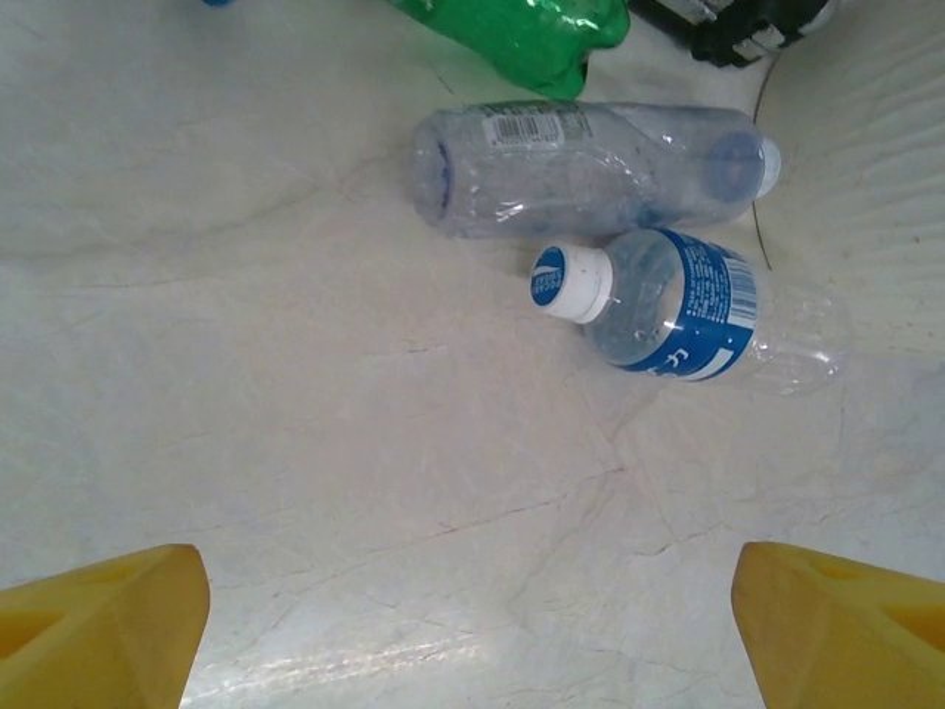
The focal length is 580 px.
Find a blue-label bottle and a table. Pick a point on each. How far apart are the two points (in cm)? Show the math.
Blue-label bottle: pixel (679, 310), depth: about 22.7 cm
Table: pixel (297, 445), depth: about 22.3 cm
Gap across the image: about 15.8 cm
Depth gap = 22.7 - 22.3 = 0.4 cm
Straight-line distance = sqrt(gap across the image^2 + depth gap^2) = sqrt(15.8^2 + 0.4^2) = 15.8 cm
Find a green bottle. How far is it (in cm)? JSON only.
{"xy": [517, 36], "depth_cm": 22.1}
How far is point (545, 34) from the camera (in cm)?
22.0
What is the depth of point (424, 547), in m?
0.247
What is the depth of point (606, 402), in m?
0.289
